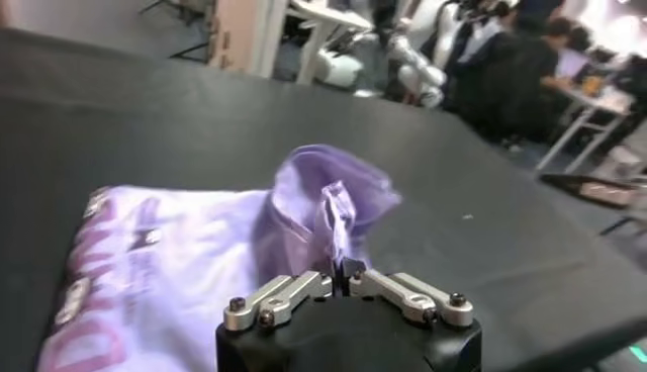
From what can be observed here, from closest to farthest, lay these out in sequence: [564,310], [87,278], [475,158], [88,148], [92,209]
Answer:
[87,278]
[92,209]
[88,148]
[564,310]
[475,158]

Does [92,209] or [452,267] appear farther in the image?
[452,267]

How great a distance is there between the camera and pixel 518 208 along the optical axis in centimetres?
65.2

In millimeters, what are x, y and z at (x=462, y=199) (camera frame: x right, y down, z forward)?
(252, 22, 604)

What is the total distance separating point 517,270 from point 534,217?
0.208 m

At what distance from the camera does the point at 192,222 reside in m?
0.319

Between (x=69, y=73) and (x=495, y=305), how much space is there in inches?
26.20

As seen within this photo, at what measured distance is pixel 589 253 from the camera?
609 mm

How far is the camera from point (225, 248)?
0.309 m

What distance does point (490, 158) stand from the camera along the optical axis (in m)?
0.819

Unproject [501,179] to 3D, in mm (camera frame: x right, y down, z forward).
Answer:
(397, -18, 739)

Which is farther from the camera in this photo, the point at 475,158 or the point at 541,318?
the point at 475,158

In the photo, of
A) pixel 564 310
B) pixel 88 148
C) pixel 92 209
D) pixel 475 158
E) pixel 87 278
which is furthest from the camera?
pixel 475 158

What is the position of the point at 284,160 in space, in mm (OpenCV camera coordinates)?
(-60, -41, 500)

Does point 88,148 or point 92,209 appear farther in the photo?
point 88,148

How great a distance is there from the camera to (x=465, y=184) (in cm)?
65.9

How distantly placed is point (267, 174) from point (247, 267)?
0.602 feet

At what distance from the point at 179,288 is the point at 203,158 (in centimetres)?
21.4

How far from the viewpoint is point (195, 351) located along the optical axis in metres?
0.236

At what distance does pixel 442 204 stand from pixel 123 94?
528mm

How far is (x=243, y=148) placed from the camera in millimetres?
487

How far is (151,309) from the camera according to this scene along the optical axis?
246mm

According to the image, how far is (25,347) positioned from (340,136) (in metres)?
0.507
